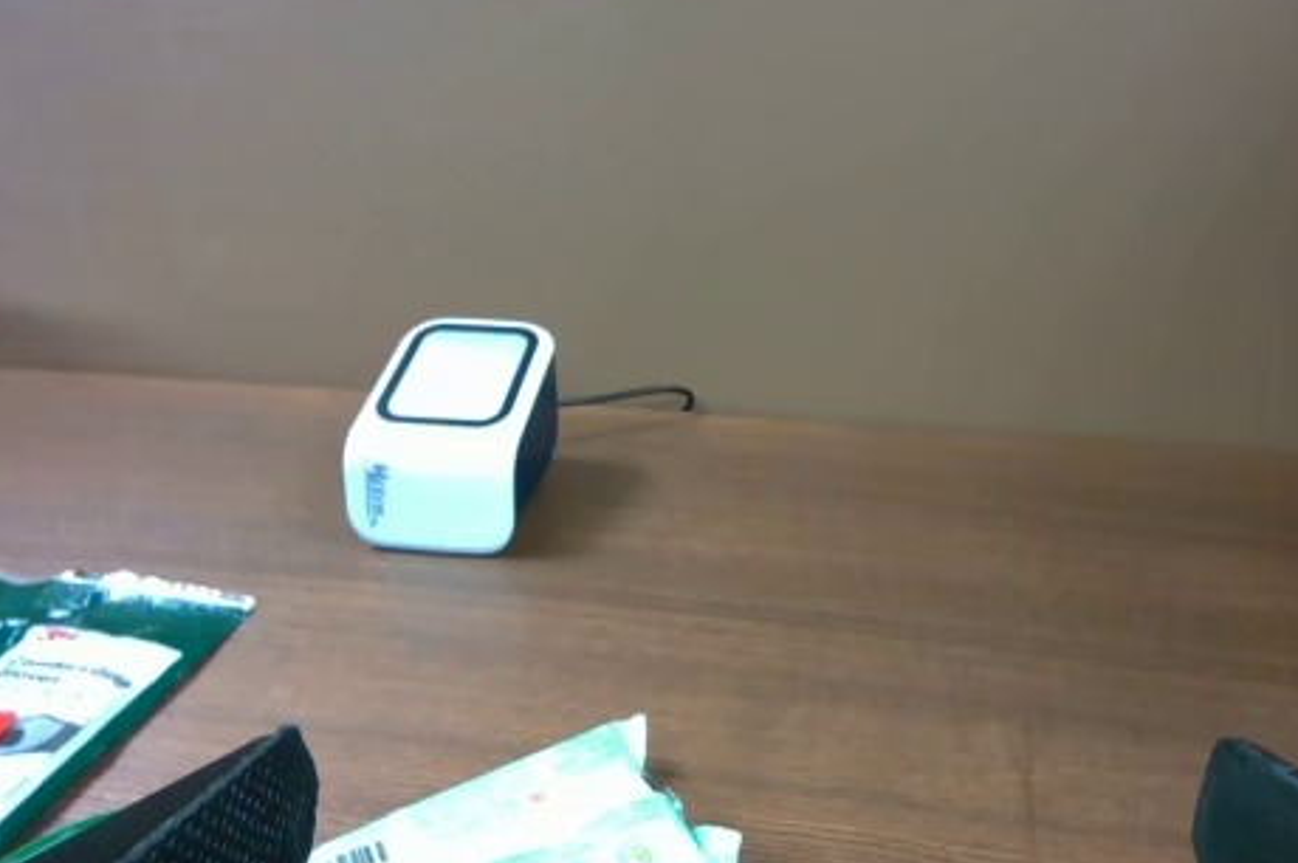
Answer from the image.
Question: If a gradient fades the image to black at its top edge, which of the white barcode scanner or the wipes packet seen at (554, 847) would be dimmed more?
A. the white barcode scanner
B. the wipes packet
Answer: A

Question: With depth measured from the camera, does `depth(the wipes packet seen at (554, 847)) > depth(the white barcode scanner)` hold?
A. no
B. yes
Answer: A

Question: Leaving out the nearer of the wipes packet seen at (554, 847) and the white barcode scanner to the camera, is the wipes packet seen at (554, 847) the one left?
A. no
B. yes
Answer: A

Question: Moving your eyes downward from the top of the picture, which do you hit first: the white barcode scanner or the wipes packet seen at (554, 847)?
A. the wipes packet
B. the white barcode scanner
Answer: B

